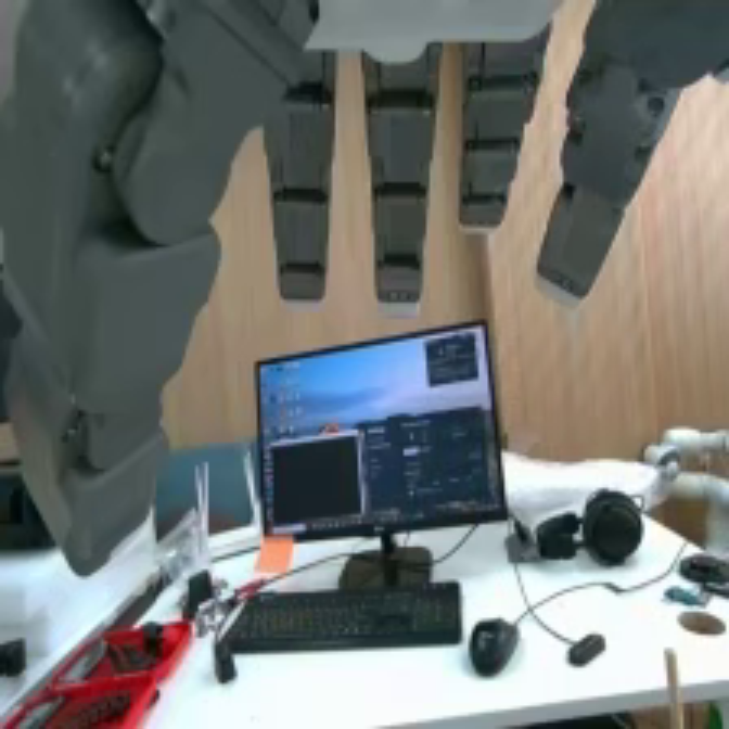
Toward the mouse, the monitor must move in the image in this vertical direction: down.
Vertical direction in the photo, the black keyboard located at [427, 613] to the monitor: up.
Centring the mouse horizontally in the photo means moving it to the left.
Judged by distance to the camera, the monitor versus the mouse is farther.
